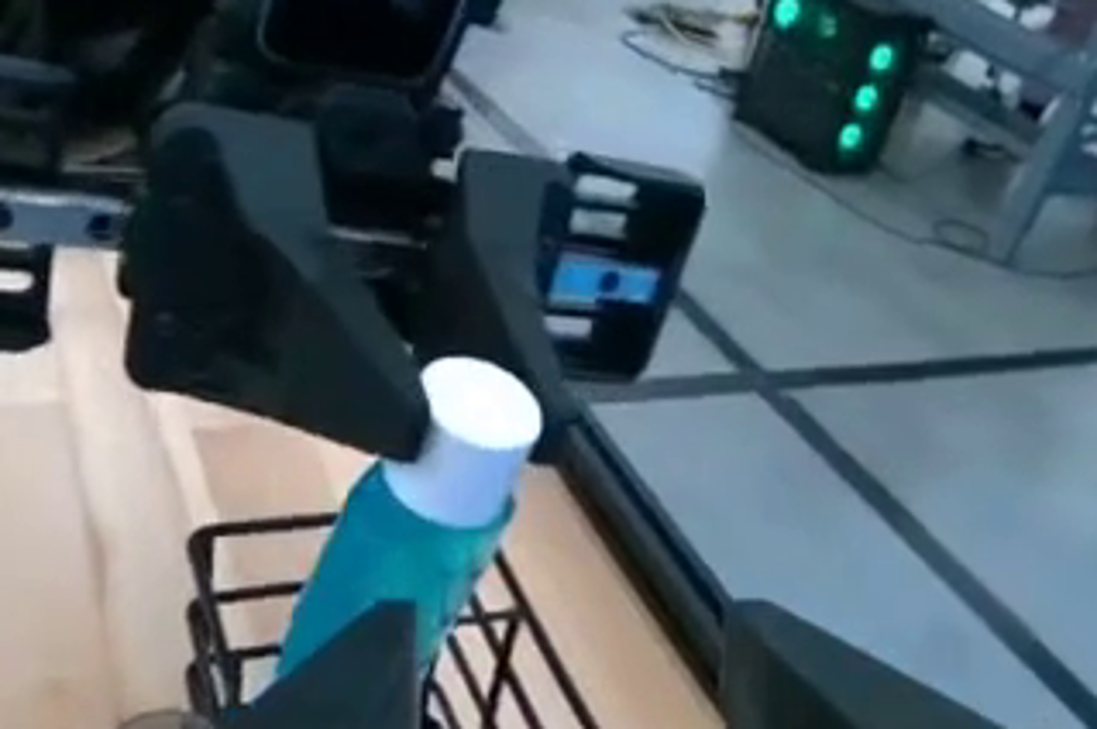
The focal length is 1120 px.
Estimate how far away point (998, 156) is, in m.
3.668
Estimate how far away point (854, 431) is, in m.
2.213
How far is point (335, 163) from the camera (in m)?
0.242
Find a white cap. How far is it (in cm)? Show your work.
Pixel: (490, 421)
Opposite edges: (437, 520), (495, 365)
Apparent size = sqrt((495 - 437)^2 + (520 - 365)^2) = 165 px
Real size ≈ 2.8 cm
Depth = focal length * real size / apparent size = 1120 * 2.8 / 165 = 19.0 cm
